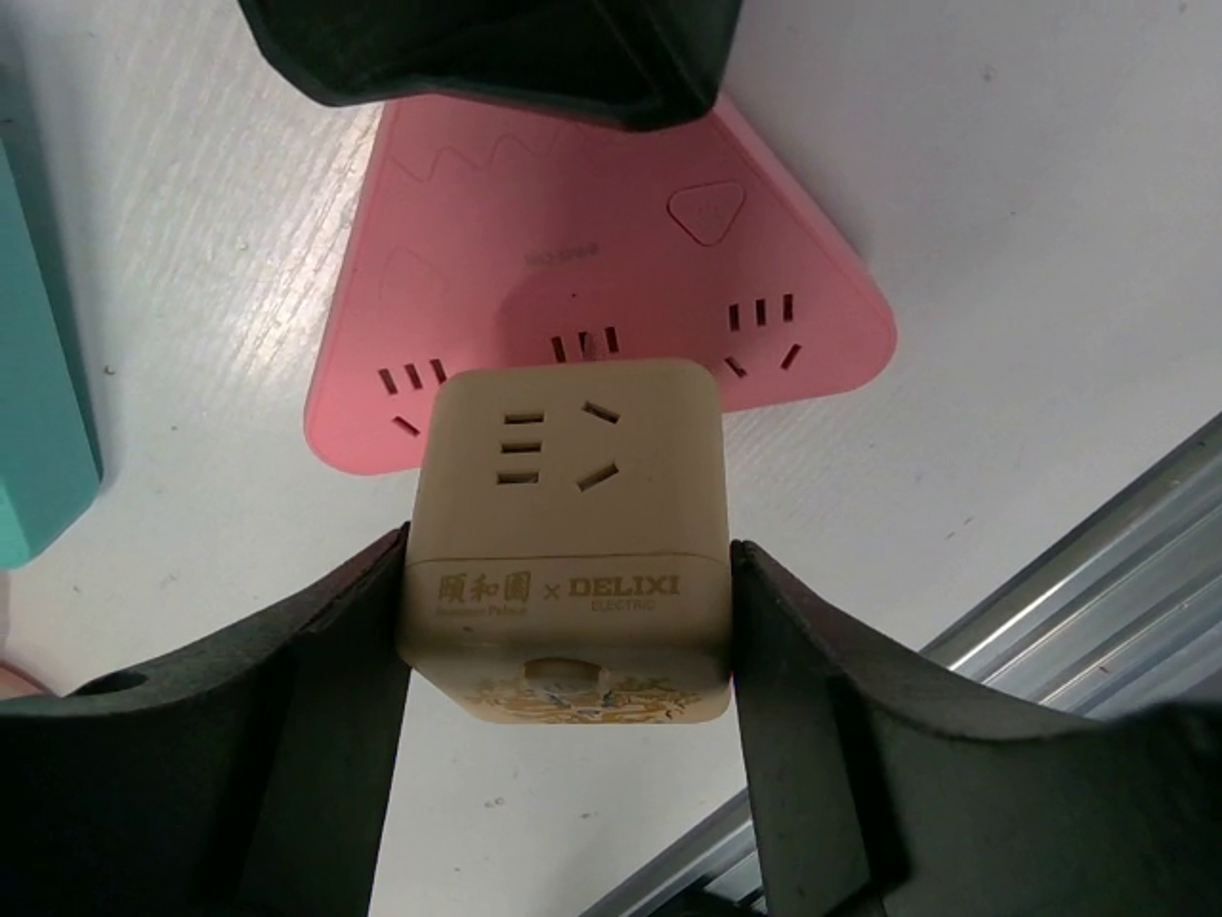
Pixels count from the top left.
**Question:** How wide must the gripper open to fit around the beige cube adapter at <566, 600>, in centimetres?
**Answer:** About 5.4 centimetres.

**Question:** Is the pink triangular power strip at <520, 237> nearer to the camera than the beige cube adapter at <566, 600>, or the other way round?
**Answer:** The beige cube adapter.

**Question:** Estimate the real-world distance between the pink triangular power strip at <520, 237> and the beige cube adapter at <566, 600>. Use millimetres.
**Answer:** About 81 millimetres.

